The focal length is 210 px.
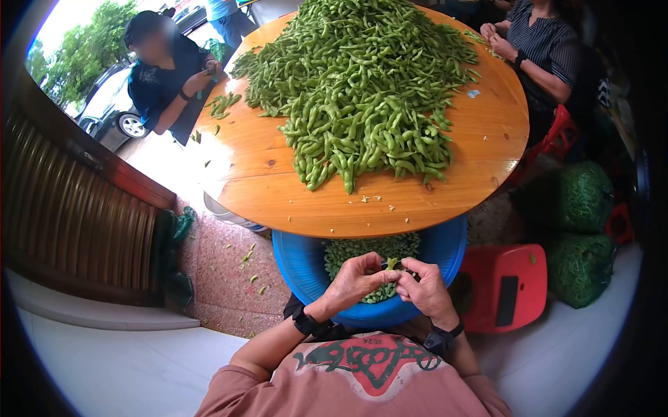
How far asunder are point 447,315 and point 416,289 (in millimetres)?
75

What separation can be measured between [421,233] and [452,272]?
0.186 m

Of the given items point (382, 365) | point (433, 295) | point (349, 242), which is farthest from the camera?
point (349, 242)

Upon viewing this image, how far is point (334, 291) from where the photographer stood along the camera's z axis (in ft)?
1.024

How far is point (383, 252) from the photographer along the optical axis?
51.8 centimetres

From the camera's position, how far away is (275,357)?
0.966 ft

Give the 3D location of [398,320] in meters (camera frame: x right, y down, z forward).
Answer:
(0.149, 0.244, 0.352)

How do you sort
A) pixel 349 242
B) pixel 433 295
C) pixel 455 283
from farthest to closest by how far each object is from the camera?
1. pixel 455 283
2. pixel 349 242
3. pixel 433 295

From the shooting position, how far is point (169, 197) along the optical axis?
1.446 m

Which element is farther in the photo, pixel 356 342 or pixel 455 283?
pixel 455 283

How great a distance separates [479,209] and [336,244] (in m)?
1.048

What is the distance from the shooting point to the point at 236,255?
121.5 cm

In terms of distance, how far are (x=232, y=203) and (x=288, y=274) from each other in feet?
0.638

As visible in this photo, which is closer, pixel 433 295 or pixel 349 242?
pixel 433 295

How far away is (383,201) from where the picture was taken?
37.5 centimetres

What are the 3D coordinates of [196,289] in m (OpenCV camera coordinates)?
(-0.853, 0.630, 1.161)

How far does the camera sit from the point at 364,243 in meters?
0.541

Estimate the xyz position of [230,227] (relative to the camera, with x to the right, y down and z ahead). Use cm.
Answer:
(-60.4, 19.9, 129.8)

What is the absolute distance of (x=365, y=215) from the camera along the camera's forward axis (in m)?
0.372

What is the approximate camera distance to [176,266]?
4.032ft

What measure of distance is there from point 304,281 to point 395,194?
257mm

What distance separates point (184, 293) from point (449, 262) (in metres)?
1.510

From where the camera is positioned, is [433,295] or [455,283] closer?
[433,295]
